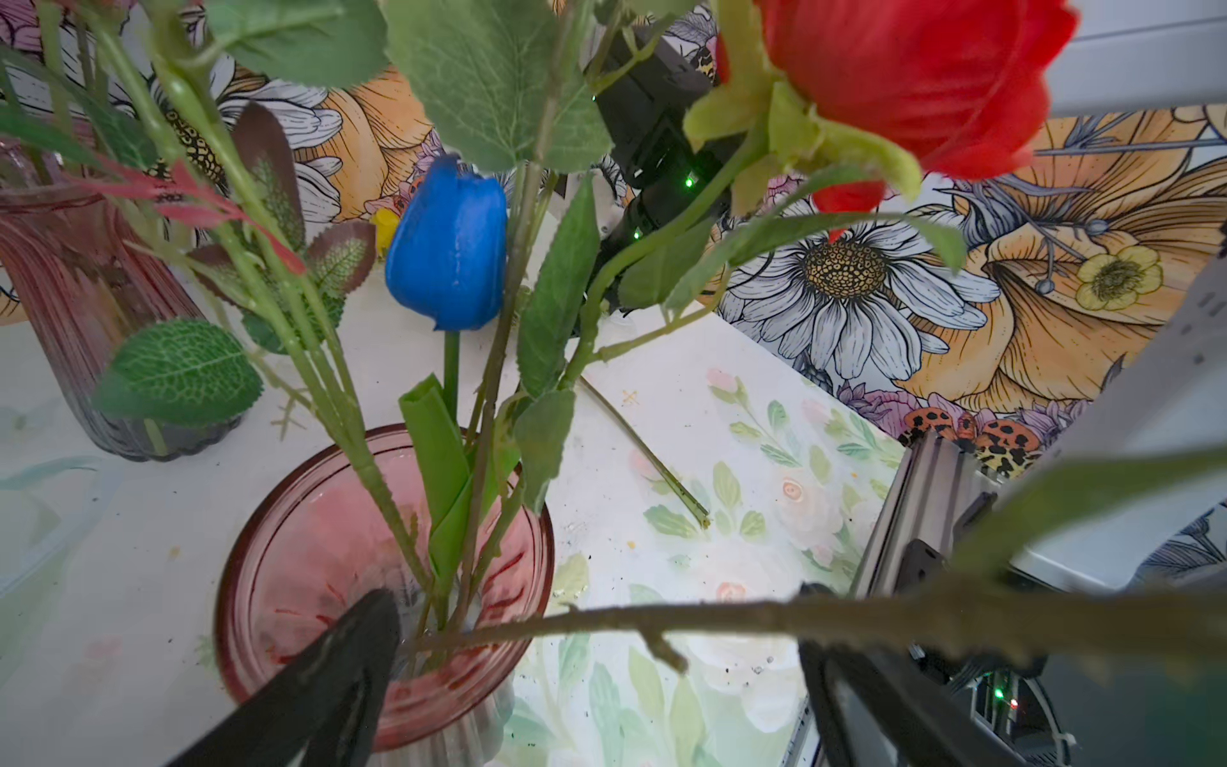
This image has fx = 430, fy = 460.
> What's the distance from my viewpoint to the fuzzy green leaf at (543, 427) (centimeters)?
The fuzzy green leaf at (543, 427) sits about 12.0cm away.
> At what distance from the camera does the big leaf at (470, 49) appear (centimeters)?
Depth: 9.9cm.
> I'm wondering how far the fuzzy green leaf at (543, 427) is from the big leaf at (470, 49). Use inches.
About 3.5in, straight-line.
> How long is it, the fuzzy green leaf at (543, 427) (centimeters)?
It comes to about 3.2cm.
